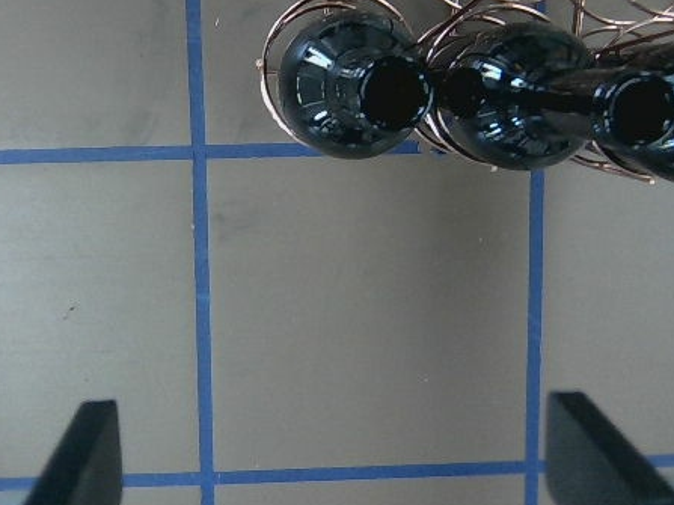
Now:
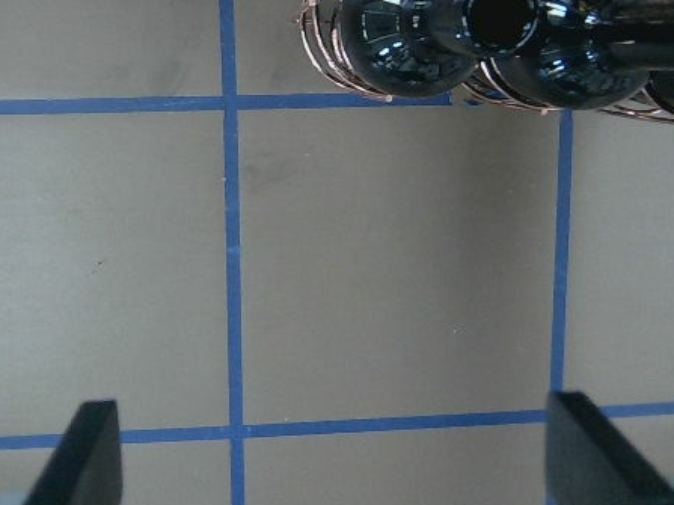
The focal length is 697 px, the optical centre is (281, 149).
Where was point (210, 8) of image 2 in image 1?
[179, 60]
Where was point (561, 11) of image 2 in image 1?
[497, 73]
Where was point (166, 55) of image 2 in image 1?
[136, 105]
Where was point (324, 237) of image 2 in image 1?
[294, 285]
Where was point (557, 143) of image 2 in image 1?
[527, 192]
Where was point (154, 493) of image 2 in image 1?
out of view
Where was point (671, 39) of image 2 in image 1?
[583, 112]
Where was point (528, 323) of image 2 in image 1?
[501, 373]
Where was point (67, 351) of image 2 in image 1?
[40, 396]
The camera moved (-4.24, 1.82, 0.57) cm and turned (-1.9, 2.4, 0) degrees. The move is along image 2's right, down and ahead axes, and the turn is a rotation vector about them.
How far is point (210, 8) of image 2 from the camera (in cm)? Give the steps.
Match in image 1: (179, 60)
Lens distortion: small
With the camera's turn undone = (179, 60) rotated by (1.9, -2.4, 0) degrees = (148, 36)
Parallax in x = 148 − 210 = -62 px
Pixels from centre = 148 − 281 = -133 px
Depth = (focal length × move right − pixels from centre × move ahead) ÷ parallax = (697 × (-4.24) − (-133) × 0.57) ÷ (-62) = (-2955.28 − (-75.81)) ÷ (-62) = -2879.47 ÷ (-62) = 46.4 cm
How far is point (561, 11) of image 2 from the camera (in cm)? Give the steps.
Match in image 1: (497, 73)
Lens distortion: small
With the camera's turn undone = (497, 73) rotated by (1.9, -2.4, 0) degrees = (466, 51)
Parallax in x = 466 − 561 = -95 px
Pixels from centre = 466 − 281 = 185 px
Depth = (focal length × move right − pixels from centre × move ahead) ÷ parallax = (697 × (-4.24) − 185 × 0.57) ÷ (-95) = (-2955.28 − 105.45) ÷ (-95) = -3060.73 ÷ (-95) = 32.2 cm
